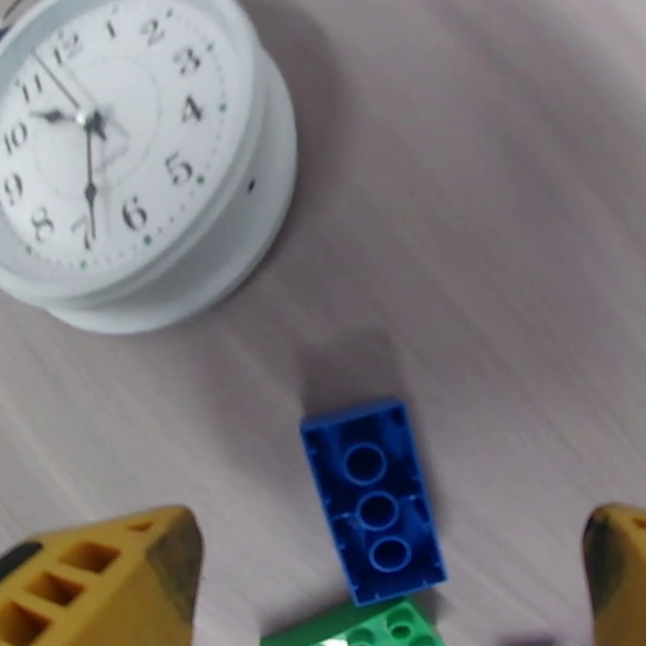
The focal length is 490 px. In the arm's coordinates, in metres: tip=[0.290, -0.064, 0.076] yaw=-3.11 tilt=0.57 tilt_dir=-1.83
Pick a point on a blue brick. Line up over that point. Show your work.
Blue brick: at (373, 504)
Going straight down, the gripper lands at: (361, 478)
Offset right in the image ≈ 0.005 m
Offset up in the image ≈ -0.010 m
Image right, in the arm's axes = (cos(yaw), sin(yaw)) = (cos(-3.11), sin(-3.11)) = (-1.000, -0.032)
Image up, in the arm's axes = (-sin(yaw), cos(yaw)) = (0.032, -1.000)
Move = offset right * image right + offset up * image up = 0.005 * (-1.000, -0.032) + (-0.010) * (0.032, -1.000) = (-0.005, 0.010) m
New position = tip + move = (0.290, -0.064) + (-0.005, 0.010) = (0.285, -0.054) m
Length of the move = sqrt((-0.005)^2 + 0.010^2) = 0.011 m
Lined up to begin with (within 0.02 m)? 0.011 < 0.02, so yes
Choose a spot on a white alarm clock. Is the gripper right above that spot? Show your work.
White alarm clock: at (114, 140)
Going straight down, the gripper lands at: (361, 478)
Offset right in the image ≈ -0.070 m
Offset up in the image ≈ 0.092 m
Image right, in the arm's axes = (cos(yaw), sin(yaw)) = (cos(-3.11), sin(-3.11)) = (-1.000, -0.032)
Image up, in the arm's axes = (-sin(yaw), cos(yaw)) = (0.032, -1.000)
Move = offset right * image right + offset up * image up = -0.070 * (-1.000, -0.032) + 0.092 * (0.032, -1.000) = (0.073, -0.090) m
New position = tip + move = (0.290, -0.064) + (0.073, -0.090) = (0.363, -0.154) m
Length of the move = sqrt(0.073^2 + (-0.090)^2) = 0.116 m
Lined up (within 0.02 m)? 0.116 >= 0.02, so no
